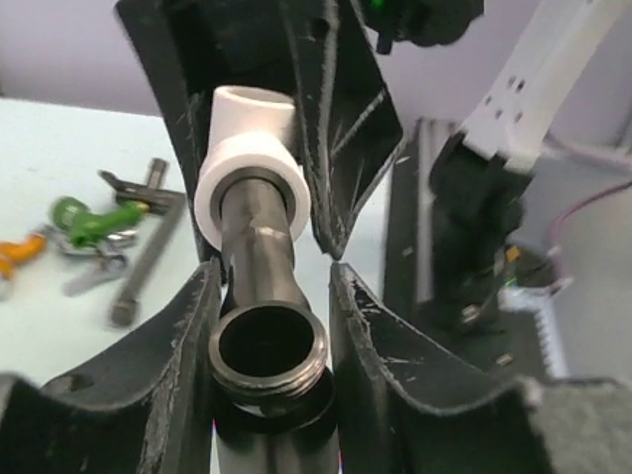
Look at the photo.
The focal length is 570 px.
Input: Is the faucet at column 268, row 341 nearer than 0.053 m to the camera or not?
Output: No.
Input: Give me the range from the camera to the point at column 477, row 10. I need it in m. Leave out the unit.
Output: 0.348
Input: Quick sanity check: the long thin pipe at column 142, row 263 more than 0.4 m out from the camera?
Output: Yes.
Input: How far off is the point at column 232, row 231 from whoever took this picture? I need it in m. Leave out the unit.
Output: 0.158
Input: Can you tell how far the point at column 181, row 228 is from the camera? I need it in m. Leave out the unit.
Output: 0.650
